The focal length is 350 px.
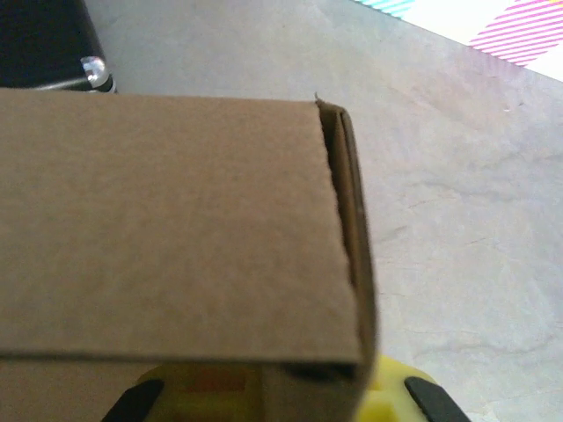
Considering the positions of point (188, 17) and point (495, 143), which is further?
point (495, 143)

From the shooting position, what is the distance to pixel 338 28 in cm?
38.2

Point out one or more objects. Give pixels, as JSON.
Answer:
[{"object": "folded cardboard panel", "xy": [167, 219]}]

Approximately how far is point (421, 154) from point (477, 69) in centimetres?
14.5

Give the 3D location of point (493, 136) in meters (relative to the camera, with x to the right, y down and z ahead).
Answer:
(0.257, -0.090, 0.408)

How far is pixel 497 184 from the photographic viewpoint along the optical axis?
398 mm

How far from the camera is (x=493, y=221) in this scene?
388 millimetres

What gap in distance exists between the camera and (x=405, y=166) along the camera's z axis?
37.3cm

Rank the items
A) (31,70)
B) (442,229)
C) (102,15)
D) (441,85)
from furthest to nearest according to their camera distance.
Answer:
1. (441,85)
2. (442,229)
3. (102,15)
4. (31,70)

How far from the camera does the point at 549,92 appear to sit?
1.445 feet

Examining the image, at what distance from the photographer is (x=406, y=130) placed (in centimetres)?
38.1

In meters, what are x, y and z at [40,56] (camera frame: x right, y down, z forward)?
(-0.168, -0.110, 0.243)

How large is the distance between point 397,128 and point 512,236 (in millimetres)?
181

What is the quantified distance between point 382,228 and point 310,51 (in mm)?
203

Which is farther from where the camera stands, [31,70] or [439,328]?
[439,328]

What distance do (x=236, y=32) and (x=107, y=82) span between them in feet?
0.489

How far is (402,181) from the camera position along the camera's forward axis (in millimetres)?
369

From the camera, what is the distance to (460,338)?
35.4cm
